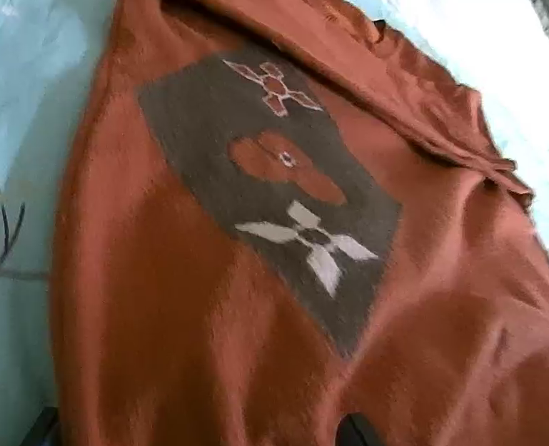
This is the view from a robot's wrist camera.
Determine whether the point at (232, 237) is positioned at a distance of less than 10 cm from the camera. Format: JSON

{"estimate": false}

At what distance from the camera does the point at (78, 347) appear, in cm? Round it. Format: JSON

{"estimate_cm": 11}

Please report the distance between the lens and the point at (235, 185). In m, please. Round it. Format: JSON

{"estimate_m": 0.19}

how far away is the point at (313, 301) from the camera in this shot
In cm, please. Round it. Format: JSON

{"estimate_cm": 16}

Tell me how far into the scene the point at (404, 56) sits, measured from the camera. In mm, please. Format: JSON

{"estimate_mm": 530}

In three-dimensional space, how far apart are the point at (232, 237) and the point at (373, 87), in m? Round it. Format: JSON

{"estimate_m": 0.30}

